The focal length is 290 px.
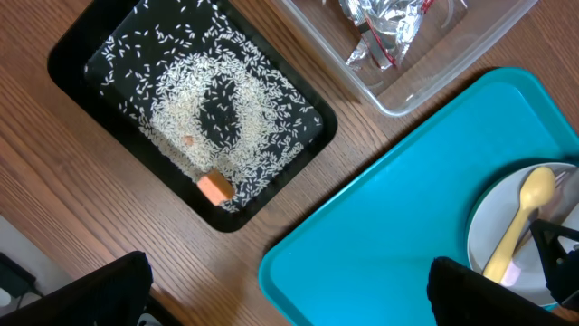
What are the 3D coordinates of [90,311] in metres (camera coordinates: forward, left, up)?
(0.068, 0.047, -0.034)

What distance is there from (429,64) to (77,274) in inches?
20.15

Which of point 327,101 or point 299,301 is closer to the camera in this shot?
point 327,101

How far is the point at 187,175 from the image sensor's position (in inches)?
14.05

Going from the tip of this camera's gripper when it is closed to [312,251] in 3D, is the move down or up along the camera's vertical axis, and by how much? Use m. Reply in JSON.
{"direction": "down", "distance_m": 0.079}

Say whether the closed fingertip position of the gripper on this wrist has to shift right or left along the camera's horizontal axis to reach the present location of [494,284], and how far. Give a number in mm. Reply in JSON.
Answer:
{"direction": "right", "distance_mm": 52}

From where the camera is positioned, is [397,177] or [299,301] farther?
[299,301]

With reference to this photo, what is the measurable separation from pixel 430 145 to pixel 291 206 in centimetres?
18.5

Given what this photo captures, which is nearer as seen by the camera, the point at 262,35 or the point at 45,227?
the point at 262,35

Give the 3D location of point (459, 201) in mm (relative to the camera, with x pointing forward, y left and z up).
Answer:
(370, -213, -48)

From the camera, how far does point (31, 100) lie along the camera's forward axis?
0.340 metres

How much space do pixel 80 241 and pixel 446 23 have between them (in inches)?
20.35

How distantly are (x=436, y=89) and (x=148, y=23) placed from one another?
0.309 meters

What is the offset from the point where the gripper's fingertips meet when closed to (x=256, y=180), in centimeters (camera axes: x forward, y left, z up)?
(26.6, 4.1, 1.3)

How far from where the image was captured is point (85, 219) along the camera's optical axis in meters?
0.365

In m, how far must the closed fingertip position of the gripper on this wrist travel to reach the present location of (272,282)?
0.314

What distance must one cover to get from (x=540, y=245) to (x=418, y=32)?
0.921 ft

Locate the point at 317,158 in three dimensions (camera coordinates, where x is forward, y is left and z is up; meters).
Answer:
(0.361, -0.032, 0.006)

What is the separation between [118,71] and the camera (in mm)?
336

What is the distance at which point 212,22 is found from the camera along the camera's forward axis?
0.328m

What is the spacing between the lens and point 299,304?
15.41 inches

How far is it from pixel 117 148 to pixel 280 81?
21.1 cm

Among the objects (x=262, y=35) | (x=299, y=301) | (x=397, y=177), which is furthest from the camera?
(x=299, y=301)

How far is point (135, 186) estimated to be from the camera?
1.181ft

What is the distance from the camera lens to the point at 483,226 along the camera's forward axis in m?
0.370

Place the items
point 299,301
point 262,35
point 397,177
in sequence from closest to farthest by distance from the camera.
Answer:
point 262,35
point 397,177
point 299,301

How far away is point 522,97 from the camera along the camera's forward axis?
34.8cm
